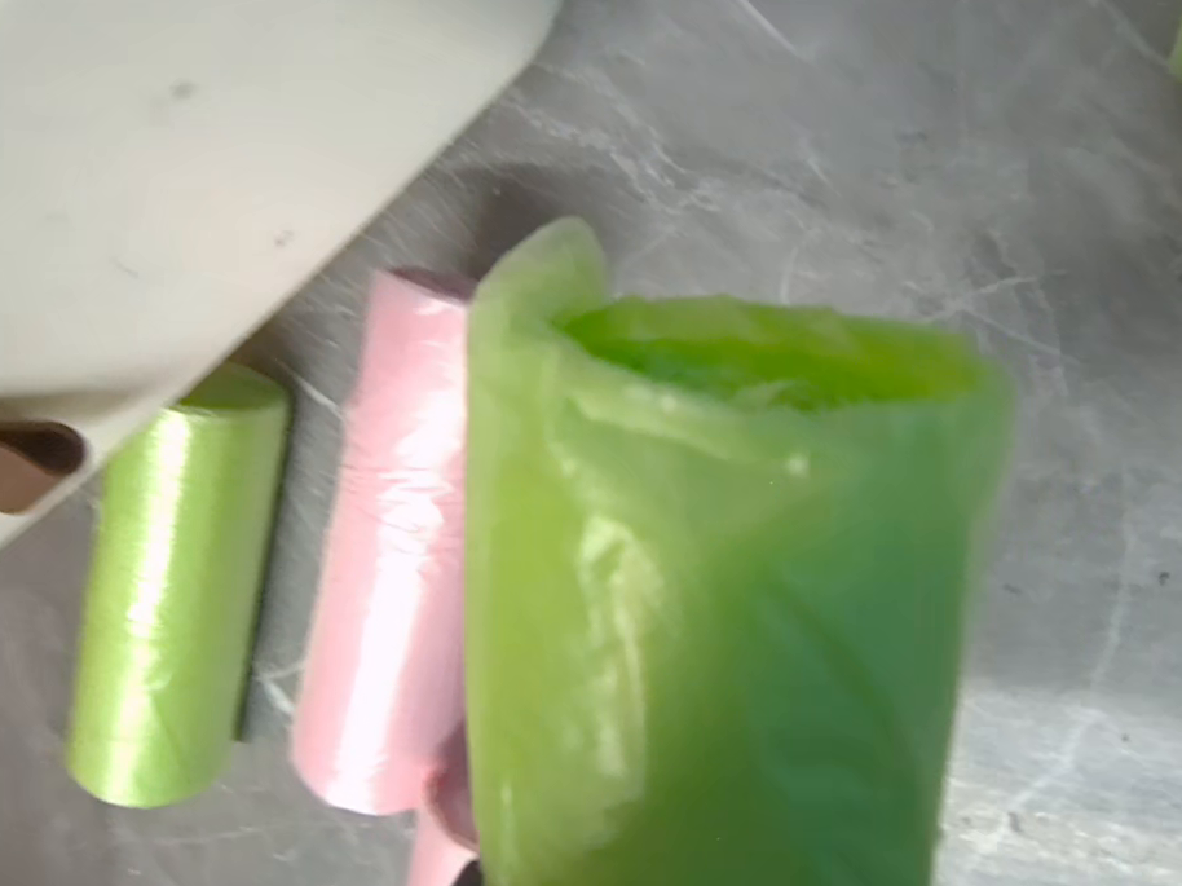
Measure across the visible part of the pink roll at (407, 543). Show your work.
True size ≈ 12.9 cm
Edge pixels: (364, 811), (450, 281)
Size in the image = √((450 - 364)² + (811 - 281)²) = 537 px
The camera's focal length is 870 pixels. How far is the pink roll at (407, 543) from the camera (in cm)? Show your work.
Depth = focal length × true size / size in the image = 870 × 12.9 / 537 = 20.9 cm
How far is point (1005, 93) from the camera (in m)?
0.183
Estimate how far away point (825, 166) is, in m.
0.201
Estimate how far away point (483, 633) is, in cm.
7.0
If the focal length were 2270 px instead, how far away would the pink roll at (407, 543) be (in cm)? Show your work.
Depth = focal length × true size / size in the image = 2270 × 12.9 / 537 = 54.5 cm
